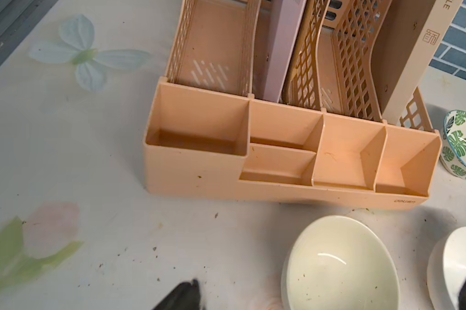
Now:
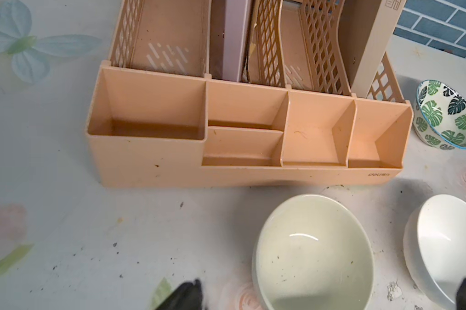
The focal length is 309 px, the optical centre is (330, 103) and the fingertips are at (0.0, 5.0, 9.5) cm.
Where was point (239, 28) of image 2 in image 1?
[286, 55]
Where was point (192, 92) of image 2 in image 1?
[235, 110]
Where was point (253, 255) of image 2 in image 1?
[284, 272]
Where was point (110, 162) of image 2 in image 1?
[158, 170]
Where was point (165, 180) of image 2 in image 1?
[204, 191]
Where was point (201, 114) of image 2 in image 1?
[241, 131]
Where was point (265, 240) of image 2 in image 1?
[294, 258]
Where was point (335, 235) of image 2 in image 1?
[361, 258]
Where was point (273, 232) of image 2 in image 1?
[302, 250]
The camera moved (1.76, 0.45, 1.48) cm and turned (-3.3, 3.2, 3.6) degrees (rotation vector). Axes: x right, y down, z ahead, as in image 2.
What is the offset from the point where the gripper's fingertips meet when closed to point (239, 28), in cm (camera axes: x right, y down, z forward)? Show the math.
In image 1: (286, 55)
Lens distortion: small
Without the rotation = (286, 55) rotated by (3.3, -3.2, -3.6) degrees = (264, 40)
Disparity in x = 264 - 239 = 25 px
Pixels from centre = 264 - 330 = -66 px
Depth = (focal length * move right - pixels from centre * move ahead) / disparity = (309 * 1.76 - (-66) * 1.48) / 25 = (543.84 - (-97.68)) / 25 = 641.52 / 25 = 25.7 cm
Right of the camera ≈ -7.6 cm
Down from the camera ≈ -5.9 cm
Offset = (right, down, depth) - fingertips = (-7.6, -5.9, 25.7) - (0.0, 5.0, 9.5) = (-7.6, -10.9, 16.2) cm
Would closing now pinch that exact spot? no
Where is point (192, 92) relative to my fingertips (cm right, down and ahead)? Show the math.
In image 1: (235, 110)
Lens distortion: small
Without the rotation = (235, 110) rotated by (3.3, -3.2, -3.6) degrees = (216, 99)
Disparity in x = 216 - 192 = 24 px
Pixels from centre = 216 - 330 = -114 px
Depth = (focal length * move right - pixels from centre * move ahead) / disparity = (309 * 1.76 - (-114) * 1.48) / 24 = (543.84 - (-168.72)) / 24 = 712.56 / 24 = 29.7 cm
Right of the camera = (x - centre x) * depth / focal length = (192 - 330) * 29.7 / 309 = -13.3 cm
Down from the camera = (y - centre y) * depth / focal length = (92 - 103) * 29.7 / 309 = -1.1 cm
Offset = (right, down, depth) - fingertips = (-13.3, -1.1, 29.7) - (0.0, 5.0, 9.5) = (-13.3, -6.1, 20.2) cm
Would closing now pinch that exact spot? no
